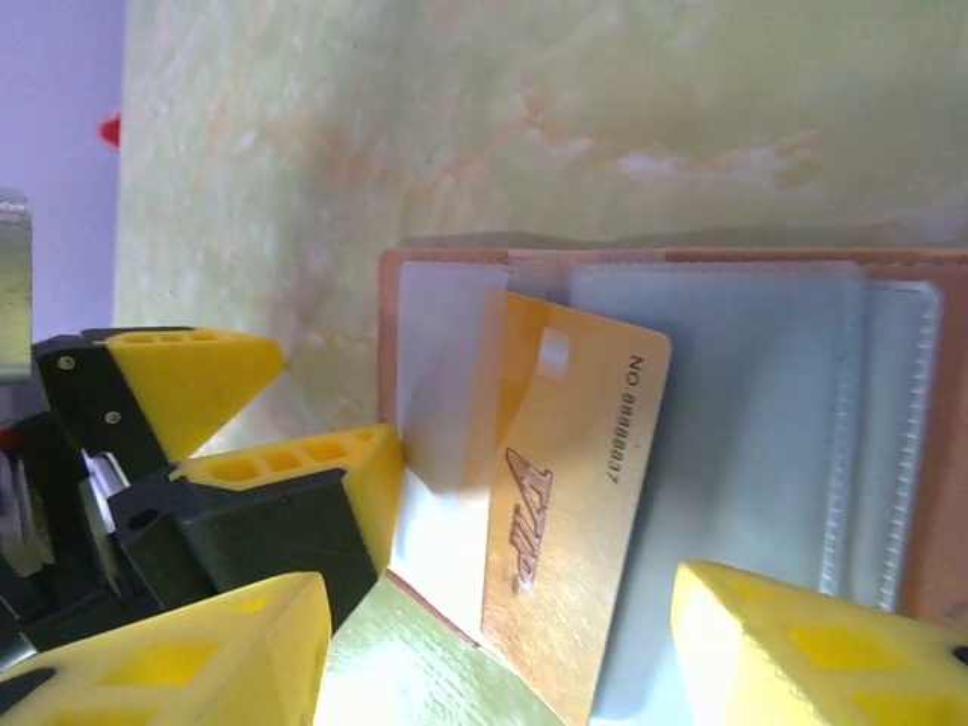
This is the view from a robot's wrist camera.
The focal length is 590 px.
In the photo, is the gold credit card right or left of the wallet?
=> Left.
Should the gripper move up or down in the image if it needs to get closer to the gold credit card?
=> Up.
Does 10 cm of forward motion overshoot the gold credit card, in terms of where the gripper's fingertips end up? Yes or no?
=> Yes.
